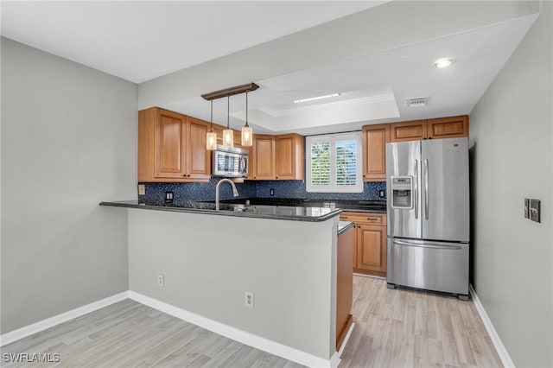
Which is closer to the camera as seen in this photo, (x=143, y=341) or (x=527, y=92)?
(x=527, y=92)

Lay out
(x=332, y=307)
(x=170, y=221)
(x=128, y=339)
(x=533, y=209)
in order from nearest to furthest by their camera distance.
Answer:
(x=533, y=209) → (x=332, y=307) → (x=128, y=339) → (x=170, y=221)

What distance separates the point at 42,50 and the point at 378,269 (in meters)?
4.33

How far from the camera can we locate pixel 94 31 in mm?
2111

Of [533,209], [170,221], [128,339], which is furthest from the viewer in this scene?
[170,221]

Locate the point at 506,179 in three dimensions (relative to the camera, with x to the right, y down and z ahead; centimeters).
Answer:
(166, -3, 198)

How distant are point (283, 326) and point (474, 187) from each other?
2.55m

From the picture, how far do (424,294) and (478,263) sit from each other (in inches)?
27.2

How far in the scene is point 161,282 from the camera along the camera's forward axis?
278 centimetres

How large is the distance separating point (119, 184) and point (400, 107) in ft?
10.6

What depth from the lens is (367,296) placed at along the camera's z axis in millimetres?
3125

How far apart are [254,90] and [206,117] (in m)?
1.24

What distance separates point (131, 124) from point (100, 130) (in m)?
0.36

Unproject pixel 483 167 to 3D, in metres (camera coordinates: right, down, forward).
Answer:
(1.99, -0.16, 2.64)

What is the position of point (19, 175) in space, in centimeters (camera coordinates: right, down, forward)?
(-211, -7, 226)

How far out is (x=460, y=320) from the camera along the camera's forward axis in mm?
2564

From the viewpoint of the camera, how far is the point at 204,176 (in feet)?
12.1

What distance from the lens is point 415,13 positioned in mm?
1680

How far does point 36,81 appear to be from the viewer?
237cm

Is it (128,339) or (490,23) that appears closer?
(490,23)

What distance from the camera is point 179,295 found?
2641 millimetres

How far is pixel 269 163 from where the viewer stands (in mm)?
4816

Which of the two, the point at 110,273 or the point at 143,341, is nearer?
the point at 143,341
